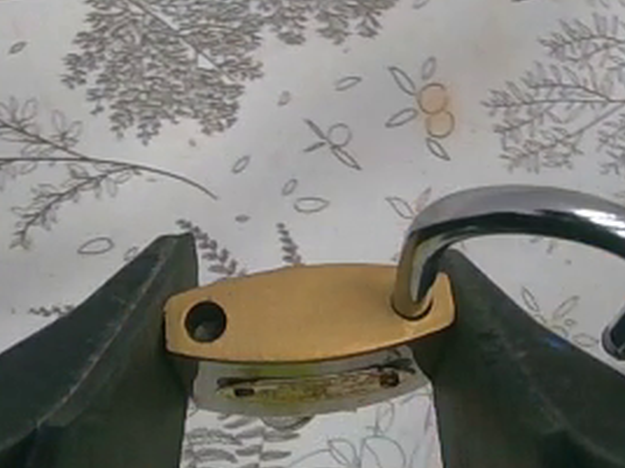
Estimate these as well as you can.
Figure out whether point [257, 394] or point [507, 178] is nearer the camera. Reply in plain English. Answer: Between point [507, 178] and point [257, 394], the one more in the foreground is point [257, 394].
When you look at this picture and think about how far things are from the camera, which would you say is nearer, point [155, 54] or the brass padlock near [309, 315]? Reply in plain English. Answer: Of the two, point [155, 54] and the brass padlock near [309, 315], the one nearest the camera is the brass padlock near [309, 315].
How far does the camera sit from point [204, 73] (centimeters)? Reply in plain English. Answer: From the lens, point [204, 73] is about 23.9 centimeters away.
Give me the range from the camera to point [64, 299]. Give it in centimeters. Reply in plain English. Answer: Point [64, 299] has a depth from the camera of 23.5 centimeters.
Depth estimate for point [362, 19], please. Give it in centimeters. Reply in plain English. Answer: Point [362, 19] has a depth from the camera of 25.3 centimeters.
What is the depth value of point [465, 287] (centimeters)? Reply in plain English. Answer: In camera coordinates, point [465, 287] has a depth of 12.3 centimeters.
what's the real distance point [155, 54] to the brass padlock near [309, 315]
Give it in centimeters. Reply in plain English. Answer: The brass padlock near [309, 315] lies at a distance from point [155, 54] of about 13.3 centimeters.
